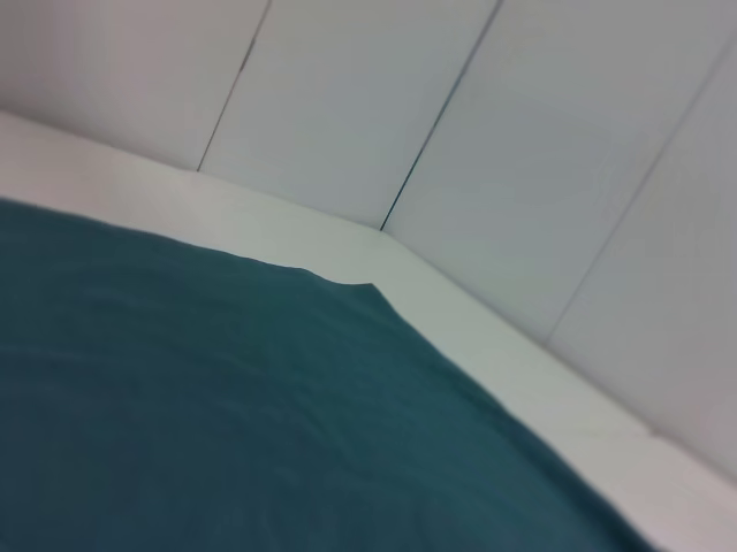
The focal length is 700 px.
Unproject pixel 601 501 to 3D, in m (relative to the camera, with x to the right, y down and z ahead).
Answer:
(0.187, 0.172, 0.548)

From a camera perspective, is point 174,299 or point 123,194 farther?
point 123,194

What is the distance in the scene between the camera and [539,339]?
1.01 m

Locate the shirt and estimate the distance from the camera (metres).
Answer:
(230, 413), 0.434 metres

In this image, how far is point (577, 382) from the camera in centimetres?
91.1

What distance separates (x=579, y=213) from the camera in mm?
996

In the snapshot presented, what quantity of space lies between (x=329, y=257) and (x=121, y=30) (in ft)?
1.22

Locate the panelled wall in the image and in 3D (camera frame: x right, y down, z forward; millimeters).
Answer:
(460, 114), at (167, -280, 1178)

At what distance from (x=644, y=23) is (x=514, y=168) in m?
0.26

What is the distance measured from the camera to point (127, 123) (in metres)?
0.91

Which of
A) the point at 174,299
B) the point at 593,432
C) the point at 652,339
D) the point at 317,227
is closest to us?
the point at 174,299

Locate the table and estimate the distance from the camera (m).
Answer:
[484,321], 0.988 m

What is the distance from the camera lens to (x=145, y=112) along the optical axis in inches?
35.90

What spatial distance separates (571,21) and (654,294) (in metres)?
0.44

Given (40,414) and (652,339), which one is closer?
(40,414)

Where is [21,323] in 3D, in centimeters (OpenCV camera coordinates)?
(-20.0, 2.5, 41.9)

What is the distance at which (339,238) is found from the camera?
1038mm

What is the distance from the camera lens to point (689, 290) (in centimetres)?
87.1

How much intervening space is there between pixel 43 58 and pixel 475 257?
660 mm

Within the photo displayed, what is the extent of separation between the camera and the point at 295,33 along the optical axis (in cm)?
97.6
